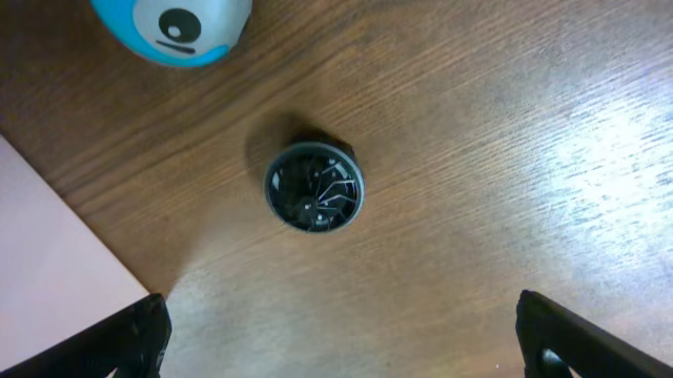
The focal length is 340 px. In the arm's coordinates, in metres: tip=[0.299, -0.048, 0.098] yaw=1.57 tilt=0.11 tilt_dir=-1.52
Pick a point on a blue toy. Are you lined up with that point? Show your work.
Blue toy: pixel (179, 32)
Spot straight below the gripper: (353, 186)
Offset right in the image ≈ -0.063 m
Offset up in the image ≈ 0.071 m
Image right, in the arm's axes = (cos(yaw), sin(yaw)) = (cos(1.57), sin(1.57)) = (0.001, 1.000)
Image up, in the arm's axes = (-sin(yaw), cos(yaw)) = (-1.000, 0.001)
Move = offset right × image right + offset up × image up = -0.063 × (0.001, 1.000) + 0.071 × (-1.000, 0.001) = (-0.071, -0.063) m
Target = tip + move = (0.299, -0.048) + (-0.071, -0.063) = (0.228, -0.111) m
Length of the move = √((-0.071)² + (-0.063)²) = 0.095 m
Lined up (within 0.02 m)? 0.095 ≥ 0.02, so no
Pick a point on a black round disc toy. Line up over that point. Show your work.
Black round disc toy: pixel (313, 183)
Spot straight below the gripper: (353, 186)
Offset right in the image ≈ -0.020 m
Offset up in the image ≈ 0.001 m
Image right, in the arm's axes = (cos(yaw), sin(yaw)) = (cos(1.57), sin(1.57)) = (0.001, 1.000)
Image up, in the arm's axes = (-sin(yaw), cos(yaw)) = (-1.000, 0.001)
Move = offset right × image right + offset up × image up = -0.020 × (0.001, 1.000) + 0.001 × (-1.000, 0.001) = (-0.001, -0.020) m
Target = tip + move = (0.299, -0.048) + (-0.001, -0.020) = (0.298, -0.068) m
Length of the move = √((-0.001)² + (-0.020)²) = 0.02002 m
Already lined up (within 0.02 m)? 0.02002 ≥ 0.02, so no
